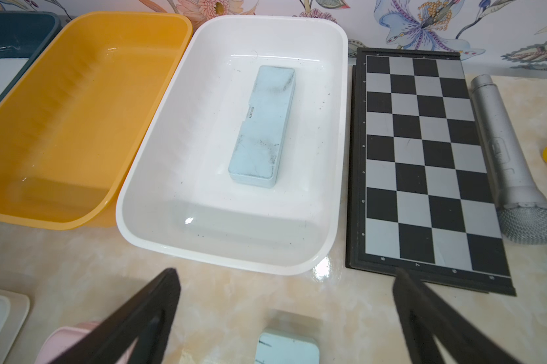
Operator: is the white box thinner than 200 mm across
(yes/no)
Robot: no
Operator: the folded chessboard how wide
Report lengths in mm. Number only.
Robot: 164
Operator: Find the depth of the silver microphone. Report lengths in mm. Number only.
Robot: 285
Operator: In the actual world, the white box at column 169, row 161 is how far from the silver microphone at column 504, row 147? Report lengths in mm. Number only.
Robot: 454
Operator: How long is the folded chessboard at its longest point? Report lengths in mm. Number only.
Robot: 320
